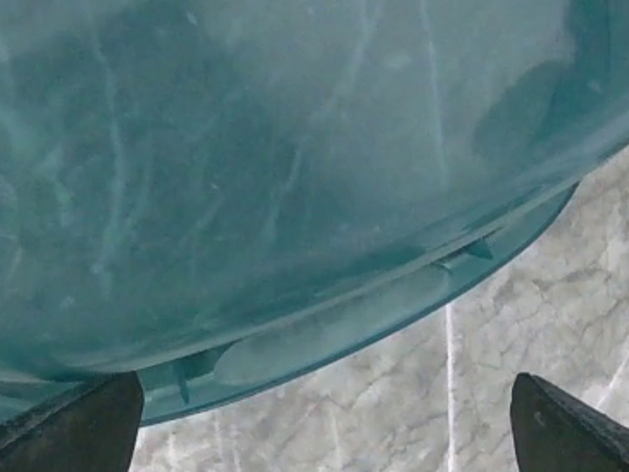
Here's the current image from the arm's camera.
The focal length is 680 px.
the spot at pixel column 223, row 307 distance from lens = 20.3 cm
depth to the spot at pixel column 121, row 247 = 19.4 cm
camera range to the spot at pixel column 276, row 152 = 20.5 cm
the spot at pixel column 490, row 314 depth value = 22.8 cm
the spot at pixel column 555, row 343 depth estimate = 23.7 cm
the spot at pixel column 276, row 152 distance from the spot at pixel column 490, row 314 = 9.1 cm
